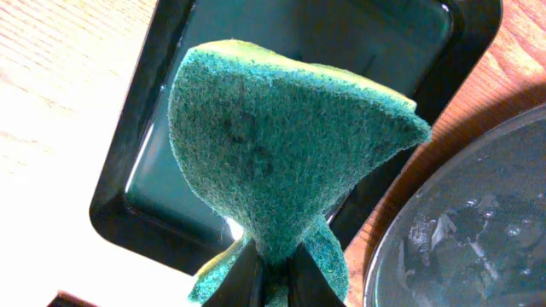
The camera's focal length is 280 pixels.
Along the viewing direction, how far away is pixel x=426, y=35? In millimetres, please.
197
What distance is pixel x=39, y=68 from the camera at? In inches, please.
8.4
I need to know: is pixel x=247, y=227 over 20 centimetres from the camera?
no
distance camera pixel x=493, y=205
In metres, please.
0.237
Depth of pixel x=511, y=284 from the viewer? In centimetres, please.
26.1
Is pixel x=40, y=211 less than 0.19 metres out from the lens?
no
